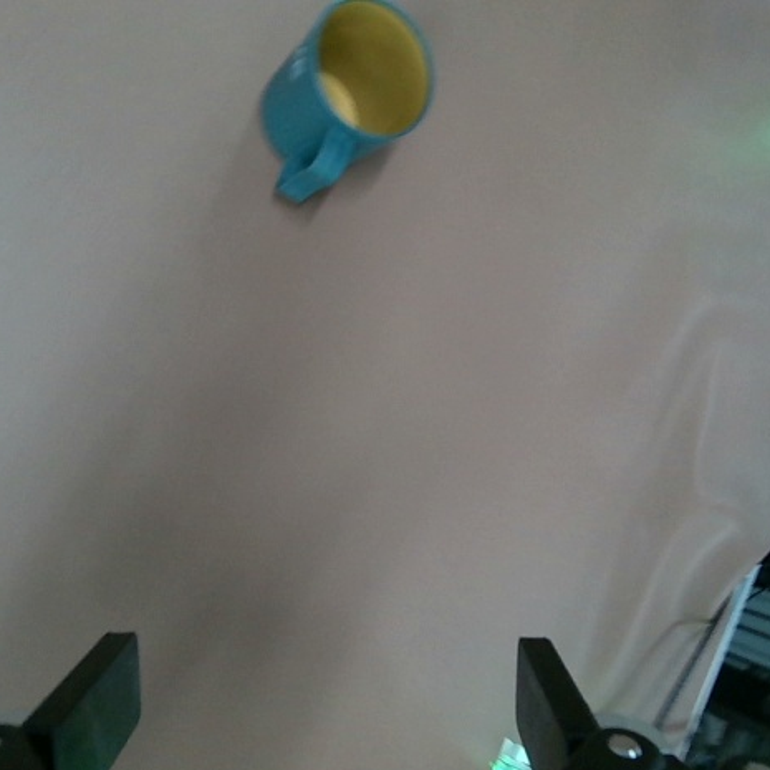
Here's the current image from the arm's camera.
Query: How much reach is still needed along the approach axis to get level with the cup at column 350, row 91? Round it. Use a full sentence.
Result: The forward distance from the fingertips along the gripper's pointing direction to the cup at column 350, row 91 is 0.29 m.
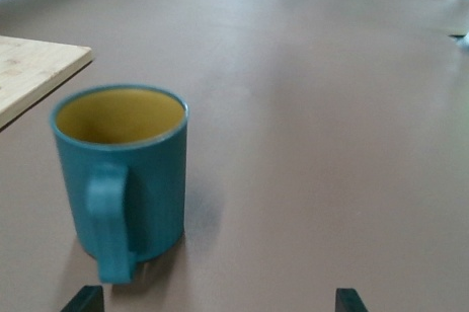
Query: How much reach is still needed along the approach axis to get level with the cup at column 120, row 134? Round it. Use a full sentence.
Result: The forward distance from the fingertips along the gripper's pointing direction to the cup at column 120, row 134 is 0.12 m.
